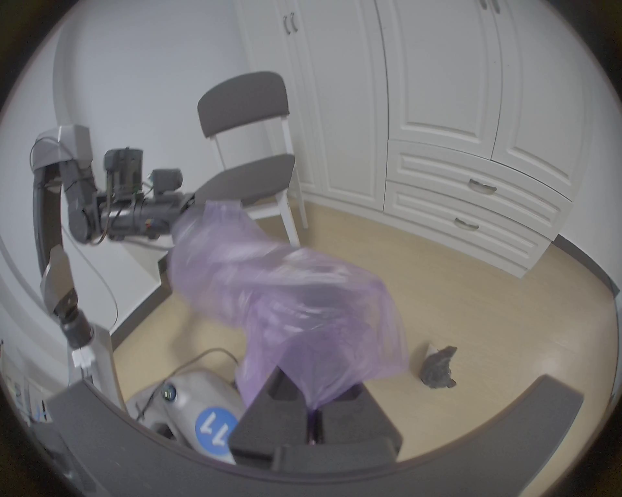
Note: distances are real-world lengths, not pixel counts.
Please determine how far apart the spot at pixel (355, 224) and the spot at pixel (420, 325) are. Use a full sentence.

The spot at pixel (420, 325) lies at a distance from the spot at pixel (355, 224) of about 61.0cm.

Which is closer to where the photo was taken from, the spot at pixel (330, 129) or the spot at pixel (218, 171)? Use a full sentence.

Between the spot at pixel (330, 129) and the spot at pixel (218, 171), the one that comes first in depth is the spot at pixel (330, 129).

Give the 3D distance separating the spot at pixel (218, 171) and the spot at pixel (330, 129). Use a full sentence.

The estimated distance from the spot at pixel (330, 129) to the spot at pixel (218, 171) is 80.8cm.

